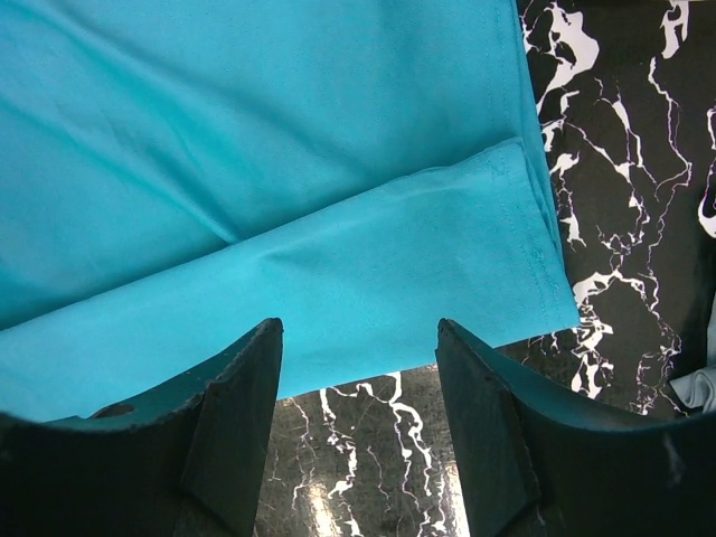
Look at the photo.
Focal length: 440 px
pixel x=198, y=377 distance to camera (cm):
9.4
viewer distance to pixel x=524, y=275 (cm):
25.6
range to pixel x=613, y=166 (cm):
25.1
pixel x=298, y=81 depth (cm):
24.8
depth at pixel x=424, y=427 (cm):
30.6
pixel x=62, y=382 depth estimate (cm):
31.0
